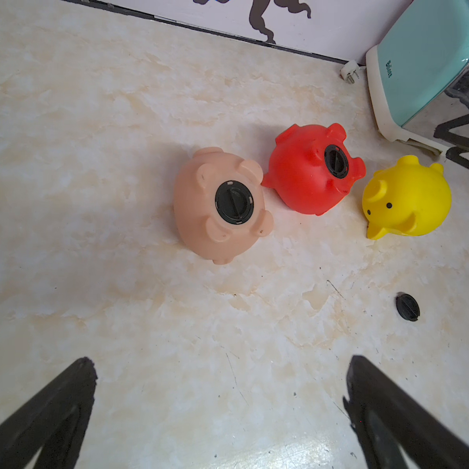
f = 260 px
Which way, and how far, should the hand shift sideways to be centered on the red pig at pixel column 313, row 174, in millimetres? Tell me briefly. Maybe 116 mm right.
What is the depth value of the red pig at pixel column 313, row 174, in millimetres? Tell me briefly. Close to 324 mm.
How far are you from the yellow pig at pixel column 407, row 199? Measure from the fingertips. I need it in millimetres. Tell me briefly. Something like 380 mm.
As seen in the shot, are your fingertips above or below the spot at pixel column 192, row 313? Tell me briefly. The fingertips appear below the spot at pixel column 192, row 313 in the shot.
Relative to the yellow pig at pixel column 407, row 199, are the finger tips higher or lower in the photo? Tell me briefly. In the photo, the finger tips appear lower than the yellow pig at pixel column 407, row 199.
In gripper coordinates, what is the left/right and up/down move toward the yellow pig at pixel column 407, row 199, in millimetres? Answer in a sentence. It's 259 mm right and 46 mm down in the gripper's frame.
